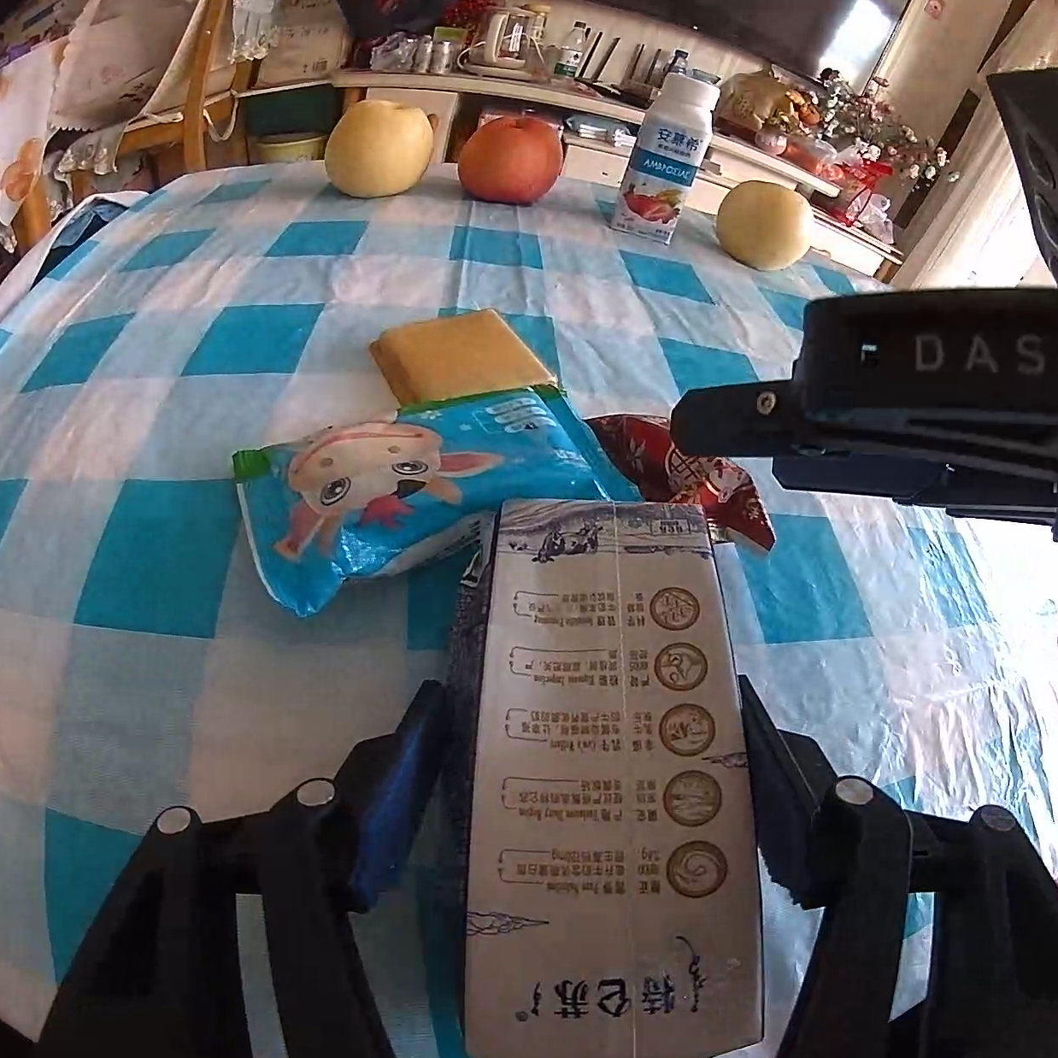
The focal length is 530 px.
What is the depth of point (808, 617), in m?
0.176
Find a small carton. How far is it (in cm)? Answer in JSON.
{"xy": [614, 871], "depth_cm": 7.6}
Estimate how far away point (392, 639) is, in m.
0.132
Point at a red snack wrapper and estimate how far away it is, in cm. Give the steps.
Pixel: (637, 443)
Edge pixels: (592, 419), (774, 534)
Size in the image = √((774 − 592)² + (534 − 419)²) = 215 px
True size ≈ 7.6 cm
Distance from the camera = focal length × true size / size in the image = 530 × 7.6 / 215 = 18.7 cm
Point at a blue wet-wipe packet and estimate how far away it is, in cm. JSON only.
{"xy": [381, 496], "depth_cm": 12.3}
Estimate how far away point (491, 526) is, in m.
0.128
